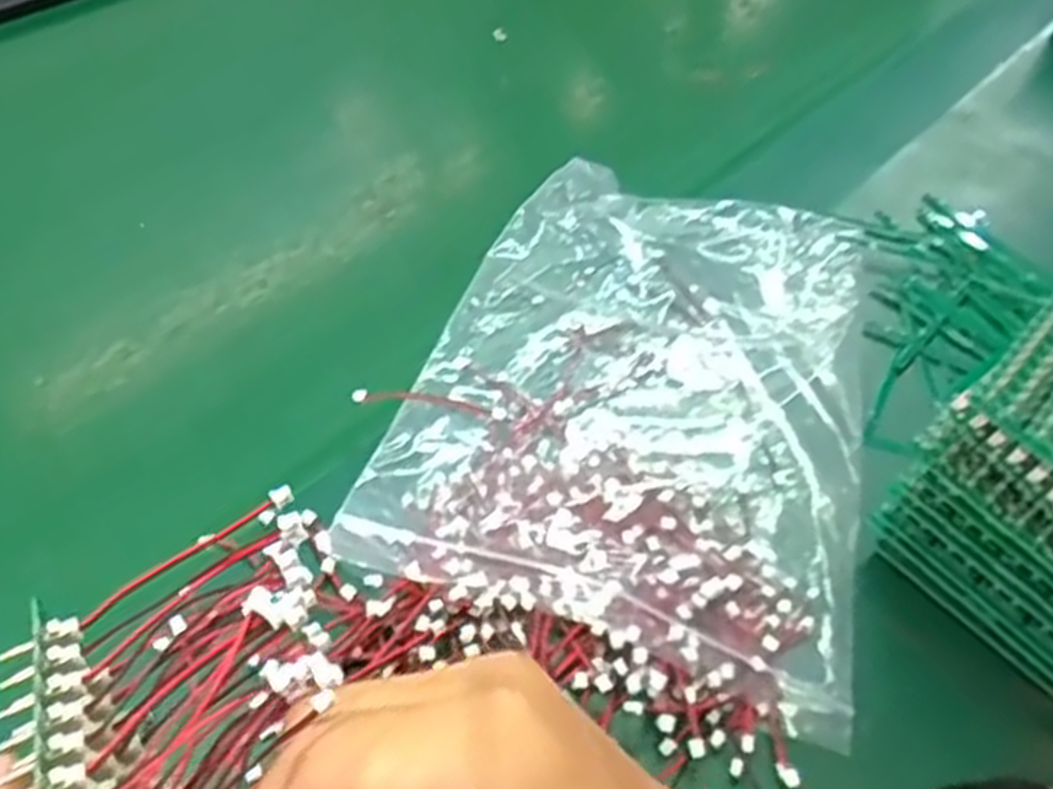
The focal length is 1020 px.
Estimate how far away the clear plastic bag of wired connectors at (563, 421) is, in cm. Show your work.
Edge pixels: (331, 520), (851, 726)
True span ≈ 22.2 cm
Span in the image = √((851 - 331)² + (726 - 520)²) = 559 px
Distance = focal length × true span / span in the image = 1020 × 22.2 / 559 = 40.5 cm
